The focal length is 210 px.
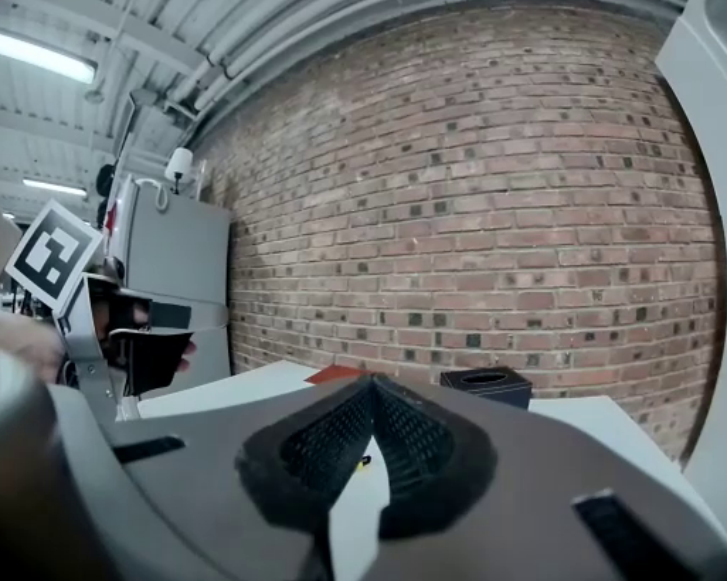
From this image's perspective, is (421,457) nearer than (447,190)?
Yes

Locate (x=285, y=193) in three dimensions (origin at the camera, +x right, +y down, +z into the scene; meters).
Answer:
(-0.362, -0.435, 0.891)

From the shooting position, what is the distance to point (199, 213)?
33.12 inches

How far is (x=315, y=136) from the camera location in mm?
809

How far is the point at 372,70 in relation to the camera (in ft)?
2.187

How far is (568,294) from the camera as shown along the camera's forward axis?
0.441 meters

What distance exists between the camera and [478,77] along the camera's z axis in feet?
1.585

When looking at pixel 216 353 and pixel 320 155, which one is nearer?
pixel 320 155

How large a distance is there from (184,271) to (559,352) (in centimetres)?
141.4

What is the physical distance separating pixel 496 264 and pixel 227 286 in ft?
4.225

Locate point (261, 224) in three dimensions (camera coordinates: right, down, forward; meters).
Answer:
(-0.505, -0.314, 0.971)

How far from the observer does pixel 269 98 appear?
0.982 metres

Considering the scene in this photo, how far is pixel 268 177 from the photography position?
0.950 metres

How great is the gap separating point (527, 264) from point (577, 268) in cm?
14.7

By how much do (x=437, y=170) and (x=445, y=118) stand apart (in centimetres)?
20.9

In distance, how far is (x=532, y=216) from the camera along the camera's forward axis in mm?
475

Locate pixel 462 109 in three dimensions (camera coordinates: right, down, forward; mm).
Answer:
(331, -604, 528)

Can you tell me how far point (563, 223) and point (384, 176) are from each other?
1.906ft

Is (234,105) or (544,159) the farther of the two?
(234,105)

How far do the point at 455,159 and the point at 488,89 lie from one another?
1.035 feet

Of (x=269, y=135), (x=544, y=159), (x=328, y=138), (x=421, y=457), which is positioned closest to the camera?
(x=421, y=457)

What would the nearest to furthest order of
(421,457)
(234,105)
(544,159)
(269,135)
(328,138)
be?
(421,457), (544,159), (328,138), (269,135), (234,105)

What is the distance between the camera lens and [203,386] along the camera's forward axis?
0.606m
